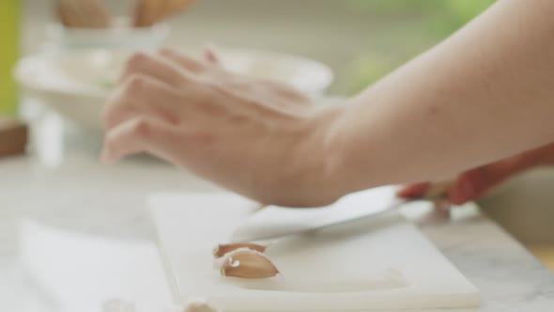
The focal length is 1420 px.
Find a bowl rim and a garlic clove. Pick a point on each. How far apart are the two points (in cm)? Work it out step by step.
Bowl rim: at (102, 94), depth ≈ 107.6 cm
Garlic clove: at (248, 265), depth ≈ 78.2 cm
Offset across the image ≈ 15.8 cm
Depth offset = 107.6 - 78.2 = 29.4 cm
Distance = √(offset across the image² + depth offset²) = √(15.8² + 29.4²) = 33.4 cm
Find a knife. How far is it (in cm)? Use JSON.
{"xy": [323, 214], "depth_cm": 90.5}
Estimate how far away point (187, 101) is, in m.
0.93
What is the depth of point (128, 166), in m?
1.09
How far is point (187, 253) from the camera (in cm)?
82.4
